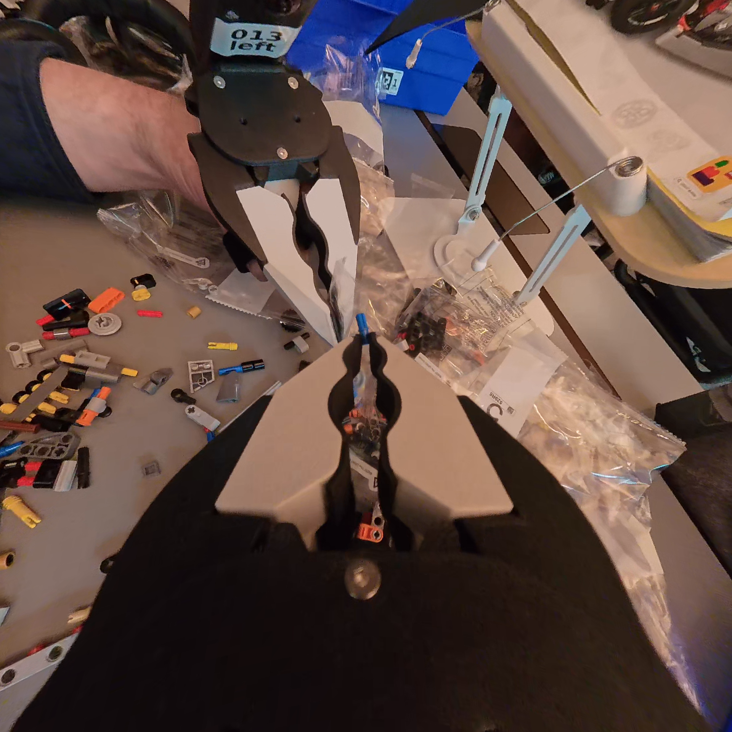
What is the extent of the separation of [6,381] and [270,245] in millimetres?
187

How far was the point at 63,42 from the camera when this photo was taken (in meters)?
0.257

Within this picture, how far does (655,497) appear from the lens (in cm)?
29.8

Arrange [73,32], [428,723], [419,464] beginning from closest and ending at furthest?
[428,723] < [419,464] < [73,32]

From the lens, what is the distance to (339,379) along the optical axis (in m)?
0.101

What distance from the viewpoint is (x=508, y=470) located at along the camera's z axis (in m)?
0.072

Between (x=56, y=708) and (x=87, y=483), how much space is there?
184 mm

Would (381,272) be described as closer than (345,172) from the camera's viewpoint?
No

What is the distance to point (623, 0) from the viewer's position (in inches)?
7.24

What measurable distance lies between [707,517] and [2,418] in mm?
559

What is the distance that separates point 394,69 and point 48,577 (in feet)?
2.138

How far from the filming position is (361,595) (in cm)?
5.0

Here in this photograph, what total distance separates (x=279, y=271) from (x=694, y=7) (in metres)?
0.271

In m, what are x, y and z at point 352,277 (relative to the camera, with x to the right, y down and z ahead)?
(-0.008, -0.055, 0.191)

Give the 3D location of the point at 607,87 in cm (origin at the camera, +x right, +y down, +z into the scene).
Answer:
(14.4, -16.6, 18.4)

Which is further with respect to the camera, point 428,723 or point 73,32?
point 73,32

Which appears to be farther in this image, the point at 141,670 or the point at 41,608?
the point at 41,608

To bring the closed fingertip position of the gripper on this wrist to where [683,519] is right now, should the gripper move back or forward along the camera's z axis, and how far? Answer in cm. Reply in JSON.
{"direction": "forward", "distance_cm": 14.3}

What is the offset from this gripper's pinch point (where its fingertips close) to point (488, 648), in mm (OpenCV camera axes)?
(16, 54, -110)

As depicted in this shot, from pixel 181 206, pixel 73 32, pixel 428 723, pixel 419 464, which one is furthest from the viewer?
pixel 73 32

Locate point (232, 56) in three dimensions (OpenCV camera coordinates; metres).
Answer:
(-0.069, -0.160, 0.159)

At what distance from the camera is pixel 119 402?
203 mm

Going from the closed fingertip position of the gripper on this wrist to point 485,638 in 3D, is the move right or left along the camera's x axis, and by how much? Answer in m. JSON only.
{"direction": "right", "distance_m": 0.016}

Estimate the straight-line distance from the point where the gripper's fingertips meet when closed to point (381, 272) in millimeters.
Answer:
185

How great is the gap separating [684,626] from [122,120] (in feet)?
1.813

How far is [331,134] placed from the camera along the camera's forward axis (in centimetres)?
18.5

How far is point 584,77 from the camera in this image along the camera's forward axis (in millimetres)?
190
